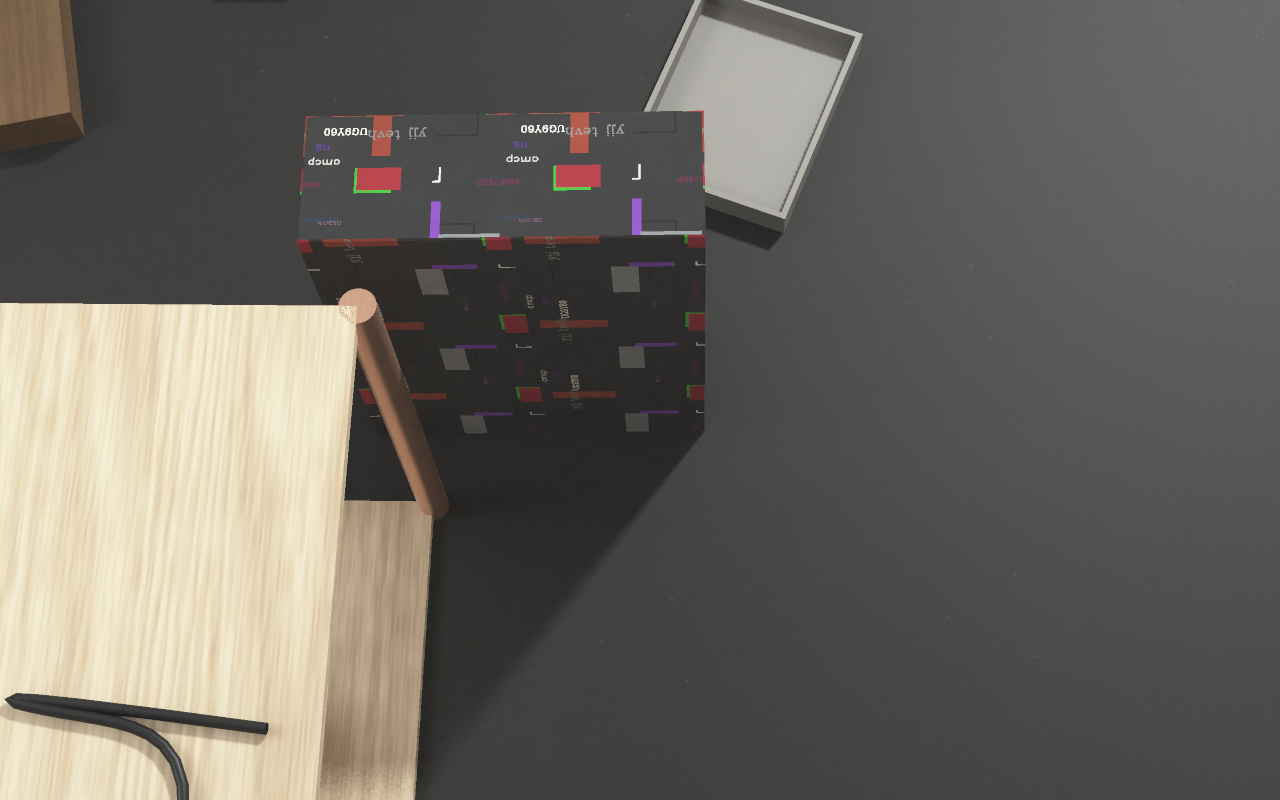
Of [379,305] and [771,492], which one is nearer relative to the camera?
[379,305]

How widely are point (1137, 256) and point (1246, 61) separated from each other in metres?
0.137

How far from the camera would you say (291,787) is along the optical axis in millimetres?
681

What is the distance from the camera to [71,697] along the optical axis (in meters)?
0.696

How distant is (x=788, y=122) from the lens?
1.045 metres

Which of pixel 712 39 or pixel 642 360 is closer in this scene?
pixel 642 360

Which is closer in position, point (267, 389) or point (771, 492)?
point (267, 389)

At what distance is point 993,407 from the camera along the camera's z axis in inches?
38.65

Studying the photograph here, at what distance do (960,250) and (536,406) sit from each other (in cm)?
24.4

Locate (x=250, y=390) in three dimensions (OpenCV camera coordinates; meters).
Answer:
(-0.149, -0.004, 0.739)

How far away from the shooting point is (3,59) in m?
1.048

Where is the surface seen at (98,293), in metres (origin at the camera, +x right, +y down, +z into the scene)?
(-0.286, -0.056, 1.021)

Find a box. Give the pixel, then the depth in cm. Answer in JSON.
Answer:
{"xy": [520, 262], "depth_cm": 80.3}

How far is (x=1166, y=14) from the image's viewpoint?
106.8 centimetres

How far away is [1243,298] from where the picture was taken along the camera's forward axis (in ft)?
3.283

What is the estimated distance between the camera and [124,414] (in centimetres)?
73.7

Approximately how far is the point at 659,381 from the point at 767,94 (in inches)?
8.41

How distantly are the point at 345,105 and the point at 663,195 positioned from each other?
13.02 inches
